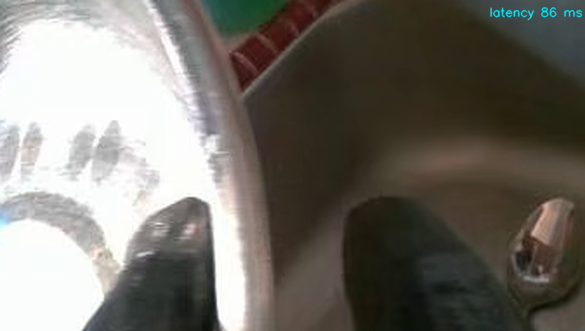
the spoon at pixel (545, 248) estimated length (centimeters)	5.9
